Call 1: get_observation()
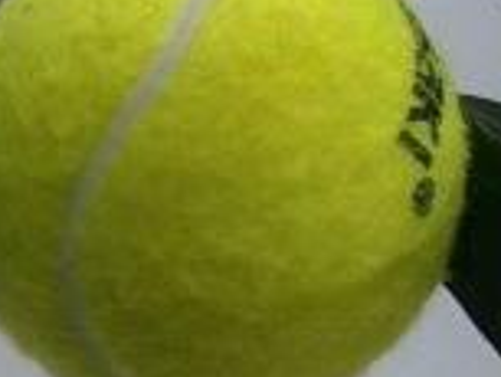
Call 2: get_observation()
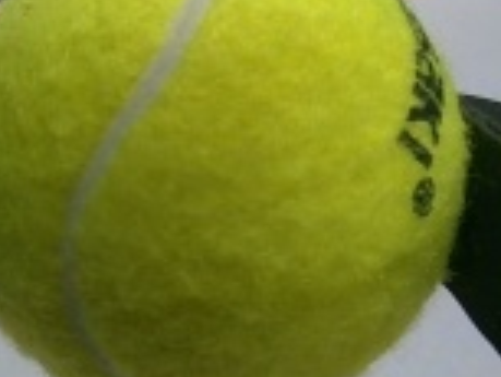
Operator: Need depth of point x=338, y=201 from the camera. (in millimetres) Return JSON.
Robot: {"estimate_mm": 81}
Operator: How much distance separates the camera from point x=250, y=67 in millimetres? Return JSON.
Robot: {"estimate_mm": 77}
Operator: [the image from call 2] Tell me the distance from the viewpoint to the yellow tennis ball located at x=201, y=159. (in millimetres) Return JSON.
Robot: {"estimate_mm": 76}
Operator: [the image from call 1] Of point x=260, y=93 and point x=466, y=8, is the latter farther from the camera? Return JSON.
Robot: {"estimate": true}
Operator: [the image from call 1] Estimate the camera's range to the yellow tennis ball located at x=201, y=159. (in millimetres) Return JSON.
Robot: {"estimate_mm": 77}
